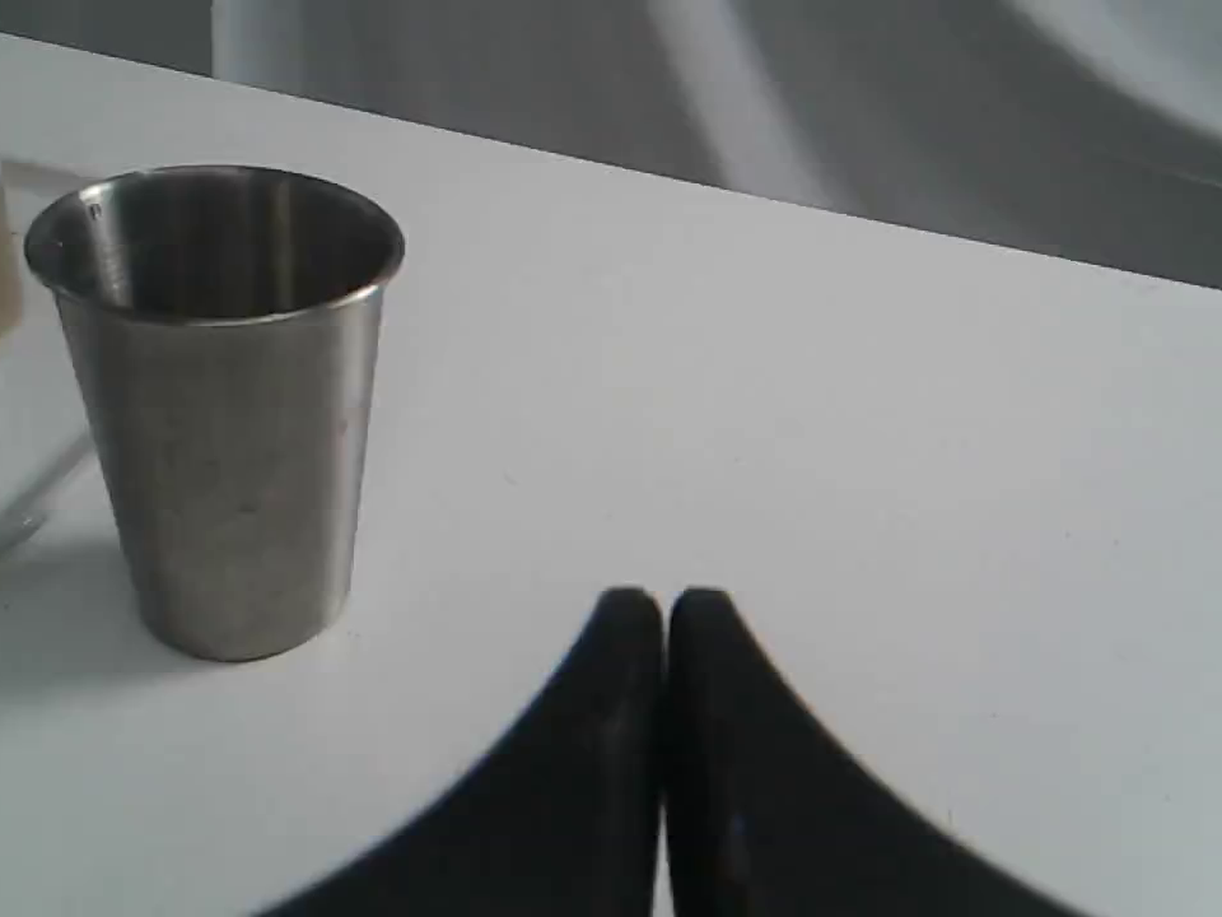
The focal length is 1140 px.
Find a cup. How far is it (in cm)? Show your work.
Location: (214, 269)
Edge pixels: (188, 166), (334, 619)
Size in pixels = √((334 − 188)² + (619 − 166)²) = 476 px
Real size ≈ 13.8 cm
Distance = focal length × real size / size in pixels = 1140 × 13.8 / 476 = 33.1 cm
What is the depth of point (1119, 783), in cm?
35.4
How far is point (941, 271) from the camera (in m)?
0.660
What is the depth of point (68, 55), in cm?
70.5
